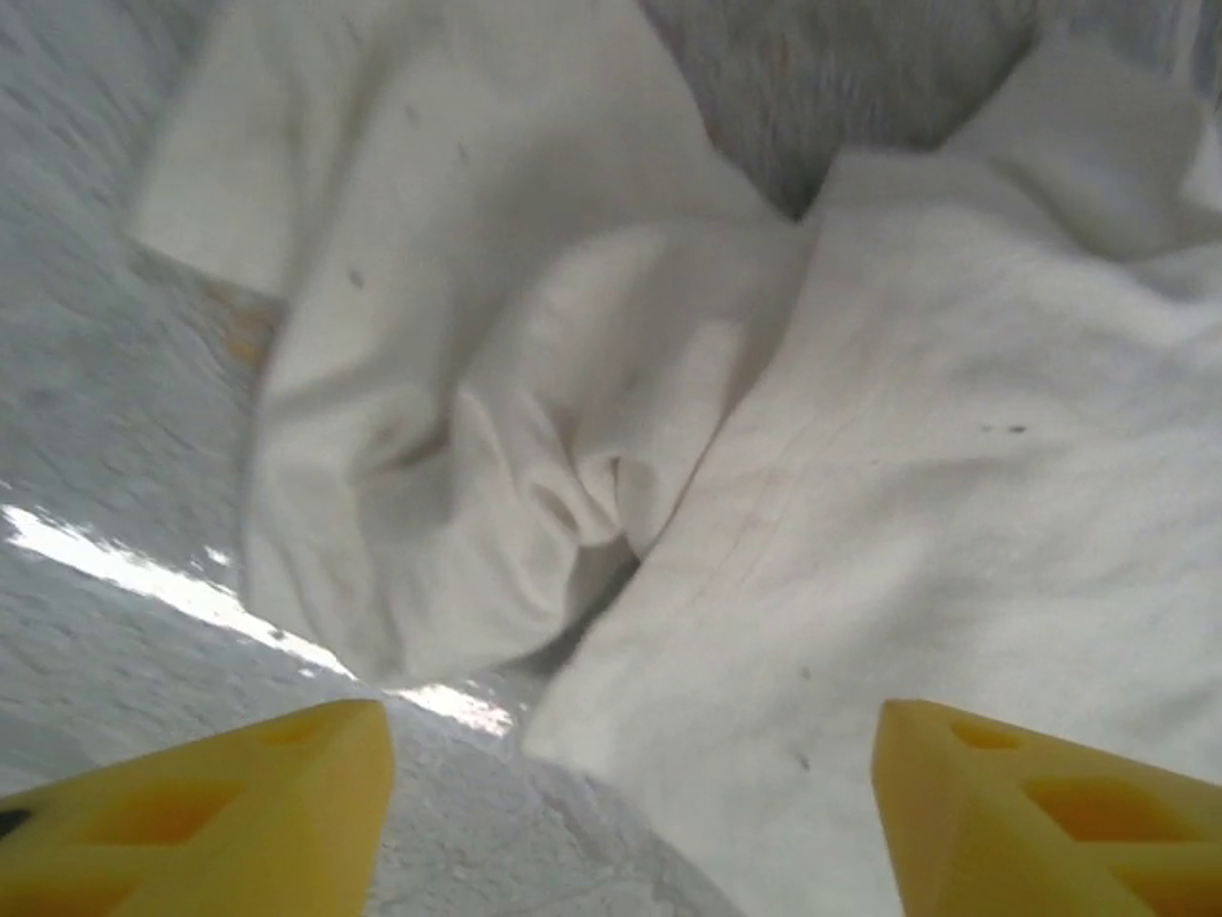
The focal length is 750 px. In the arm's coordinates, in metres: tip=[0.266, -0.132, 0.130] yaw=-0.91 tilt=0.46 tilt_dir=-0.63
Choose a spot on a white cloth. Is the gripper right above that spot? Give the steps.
White cloth: at (898, 438)
Where the gripper would land: (469, 511)
Offset right in the picture ≈ 0.078 m
Offset up in the picture ≈ 0.018 m
Picture right, in the arm's axes = (cos(yaw), sin(yaw)) = (cos(-0.91), sin(-0.91)) = (0.614, -0.790)
Picture up, in the arm's axes = (-sin(yaw), cos(yaw)) = (0.790, 0.614)
Move = offset right * picture right + offset up * picture up = 0.078 * (0.614, -0.790) + 0.018 * (0.790, 0.614) = (0.062, -0.051) m
New position = tip + move = (0.266, -0.132) + (0.062, -0.051) = (0.328, -0.183) m
Length of the move = sqrt(0.062^2 + (-0.051)^2) = 0.080 m
Lined up (within 0.02 m)? 0.080 >= 0.02, so no
